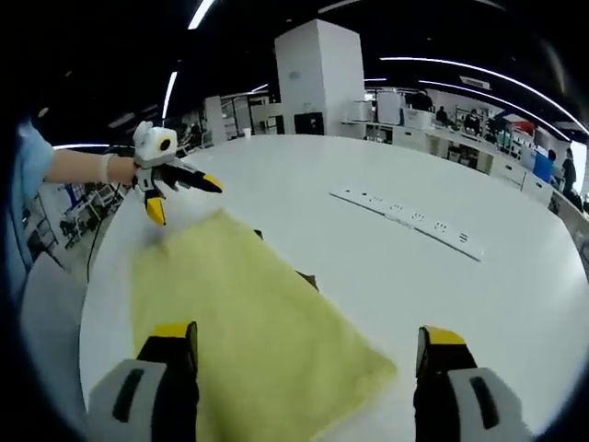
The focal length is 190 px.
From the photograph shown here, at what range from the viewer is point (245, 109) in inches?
178.92

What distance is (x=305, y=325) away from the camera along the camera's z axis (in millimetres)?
157

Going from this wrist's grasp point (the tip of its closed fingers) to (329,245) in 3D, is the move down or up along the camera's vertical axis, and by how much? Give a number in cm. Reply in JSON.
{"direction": "up", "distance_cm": 4.2}

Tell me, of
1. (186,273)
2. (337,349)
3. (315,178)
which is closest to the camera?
(337,349)

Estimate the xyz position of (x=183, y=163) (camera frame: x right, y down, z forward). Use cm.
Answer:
(-23.7, -14.0, 30.8)

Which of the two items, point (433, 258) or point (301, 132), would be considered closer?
point (433, 258)

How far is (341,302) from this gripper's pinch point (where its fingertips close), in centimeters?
5.5

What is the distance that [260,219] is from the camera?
0.314 meters

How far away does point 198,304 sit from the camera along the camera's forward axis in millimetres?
181

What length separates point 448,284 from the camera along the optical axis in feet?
0.560

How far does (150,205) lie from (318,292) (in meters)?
0.272

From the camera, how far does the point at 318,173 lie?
1.558ft

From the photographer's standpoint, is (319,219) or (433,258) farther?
(319,219)

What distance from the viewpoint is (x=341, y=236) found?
260 millimetres

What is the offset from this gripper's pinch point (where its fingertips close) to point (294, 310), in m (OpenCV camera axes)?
(-0.021, 0.015, 0.044)

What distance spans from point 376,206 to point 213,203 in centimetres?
33.5

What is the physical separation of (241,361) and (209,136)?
5.673 metres

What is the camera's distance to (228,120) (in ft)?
15.104

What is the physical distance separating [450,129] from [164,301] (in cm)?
535.1

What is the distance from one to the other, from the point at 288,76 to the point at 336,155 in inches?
108.60

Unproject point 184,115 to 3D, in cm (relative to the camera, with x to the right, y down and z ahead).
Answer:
(-338.1, -337.1, 392.1)

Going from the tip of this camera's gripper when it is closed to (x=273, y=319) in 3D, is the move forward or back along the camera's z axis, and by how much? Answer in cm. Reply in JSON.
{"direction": "forward", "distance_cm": 3.7}

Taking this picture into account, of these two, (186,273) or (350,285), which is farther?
(186,273)

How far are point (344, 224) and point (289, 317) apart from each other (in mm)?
165

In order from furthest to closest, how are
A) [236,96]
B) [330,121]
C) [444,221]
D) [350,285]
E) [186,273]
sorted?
[236,96] > [330,121] > [444,221] > [186,273] > [350,285]

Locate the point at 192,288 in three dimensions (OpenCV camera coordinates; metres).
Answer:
(-0.134, 0.064, 0.199)

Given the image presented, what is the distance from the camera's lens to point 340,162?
1.789ft
